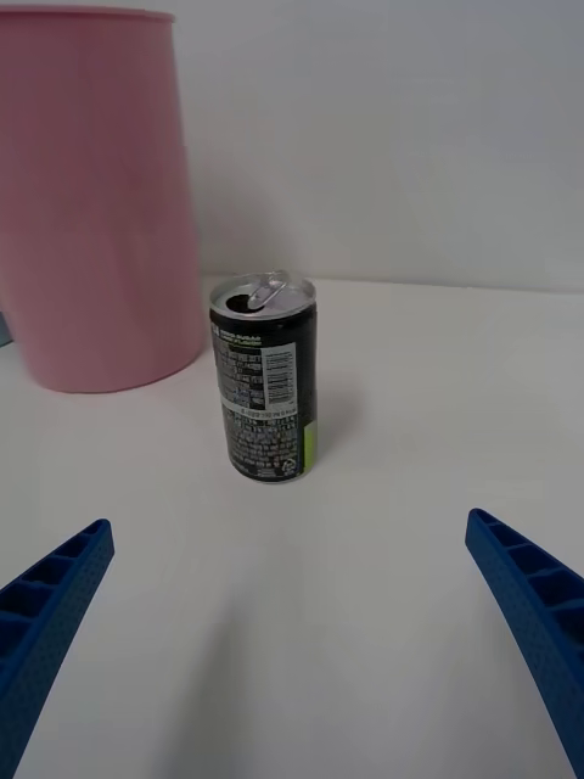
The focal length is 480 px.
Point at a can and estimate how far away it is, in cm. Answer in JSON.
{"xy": [265, 376], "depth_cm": 22.6}
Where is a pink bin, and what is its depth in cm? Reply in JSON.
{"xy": [97, 194], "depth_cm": 27.7}
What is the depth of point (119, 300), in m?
0.316
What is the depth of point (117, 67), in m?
0.254
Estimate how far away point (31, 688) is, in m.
0.091
